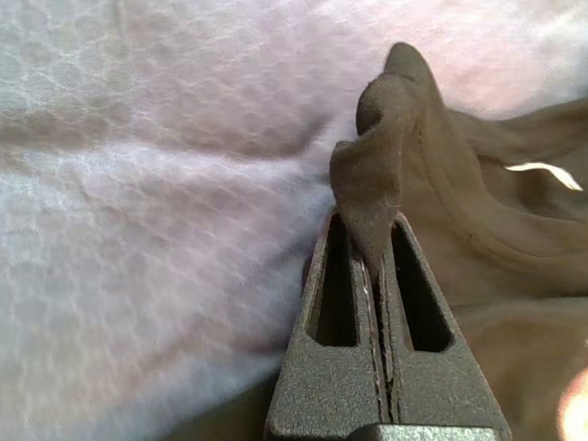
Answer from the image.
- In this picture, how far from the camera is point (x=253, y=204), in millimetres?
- 135 mm
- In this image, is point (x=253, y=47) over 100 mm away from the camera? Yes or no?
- Yes
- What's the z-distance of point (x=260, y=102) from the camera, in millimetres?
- 141 mm
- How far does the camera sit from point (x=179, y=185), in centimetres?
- 13 cm
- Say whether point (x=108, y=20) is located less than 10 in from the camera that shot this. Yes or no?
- Yes
